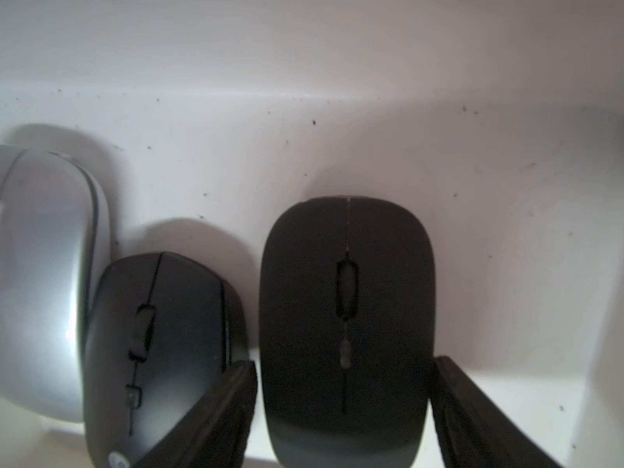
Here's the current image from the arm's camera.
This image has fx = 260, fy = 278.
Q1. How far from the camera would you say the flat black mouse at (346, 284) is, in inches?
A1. approximately 3.2 in

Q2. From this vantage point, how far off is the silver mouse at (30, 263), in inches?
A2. approximately 3.9 in

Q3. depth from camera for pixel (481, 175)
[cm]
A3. approximately 8.8 cm

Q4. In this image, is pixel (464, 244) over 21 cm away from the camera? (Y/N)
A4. N

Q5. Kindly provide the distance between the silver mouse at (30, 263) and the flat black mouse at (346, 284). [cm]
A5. approximately 10.8 cm

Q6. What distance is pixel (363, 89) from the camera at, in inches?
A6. approximately 3.5 in

